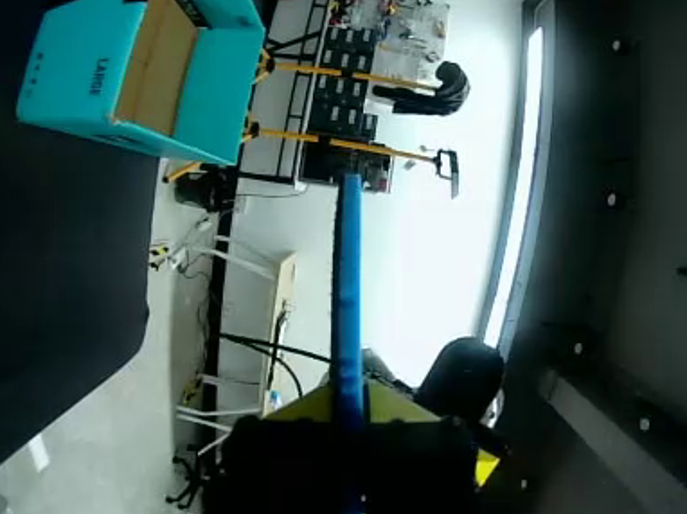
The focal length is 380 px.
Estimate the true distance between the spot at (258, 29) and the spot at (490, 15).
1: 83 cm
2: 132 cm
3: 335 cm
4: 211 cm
3
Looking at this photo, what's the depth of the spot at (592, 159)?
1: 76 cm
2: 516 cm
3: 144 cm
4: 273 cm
4
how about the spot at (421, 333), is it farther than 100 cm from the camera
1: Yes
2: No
1
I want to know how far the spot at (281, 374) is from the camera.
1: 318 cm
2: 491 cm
1
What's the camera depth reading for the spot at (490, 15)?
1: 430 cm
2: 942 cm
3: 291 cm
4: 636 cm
3
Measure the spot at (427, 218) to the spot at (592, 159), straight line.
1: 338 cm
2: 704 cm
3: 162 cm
3
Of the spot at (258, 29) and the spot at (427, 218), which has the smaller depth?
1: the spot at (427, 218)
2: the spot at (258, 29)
2
